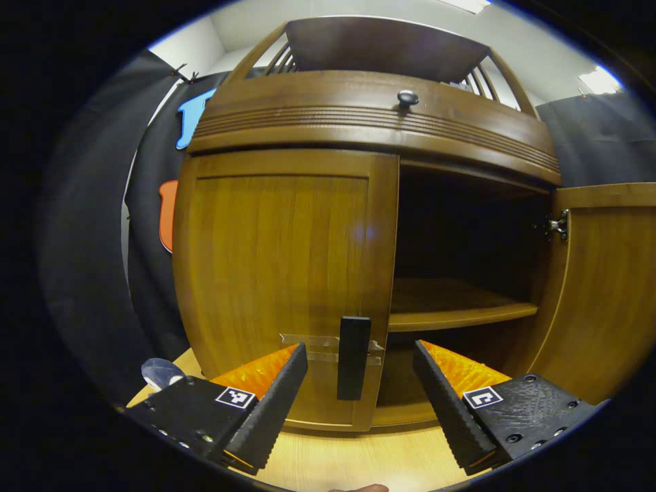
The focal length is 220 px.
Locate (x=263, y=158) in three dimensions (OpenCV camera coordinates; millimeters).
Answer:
(-69, -99, 199)

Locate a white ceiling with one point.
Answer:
(548, 55)

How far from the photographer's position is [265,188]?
0.674ft

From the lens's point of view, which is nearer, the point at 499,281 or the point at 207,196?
the point at 207,196

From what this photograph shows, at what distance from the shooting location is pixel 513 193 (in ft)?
0.784

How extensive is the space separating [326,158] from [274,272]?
0.459 feet

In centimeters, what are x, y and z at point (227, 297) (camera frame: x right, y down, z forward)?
(-11.8, 6.5, 22.7)

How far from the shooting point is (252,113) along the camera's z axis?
19.5 centimetres

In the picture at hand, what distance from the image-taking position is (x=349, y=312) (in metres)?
0.226

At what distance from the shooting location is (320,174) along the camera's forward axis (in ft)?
0.661

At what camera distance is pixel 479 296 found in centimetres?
28.4

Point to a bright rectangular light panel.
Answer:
(598, 80)

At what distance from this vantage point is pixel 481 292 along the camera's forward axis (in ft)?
0.985

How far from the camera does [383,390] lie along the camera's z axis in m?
0.342

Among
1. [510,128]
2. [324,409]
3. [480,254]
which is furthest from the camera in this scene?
[480,254]

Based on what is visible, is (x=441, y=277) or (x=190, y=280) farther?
(x=441, y=277)

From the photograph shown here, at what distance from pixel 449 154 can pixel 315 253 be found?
0.183 m

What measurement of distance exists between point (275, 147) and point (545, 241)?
0.377 meters

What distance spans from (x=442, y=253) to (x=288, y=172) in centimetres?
43.5
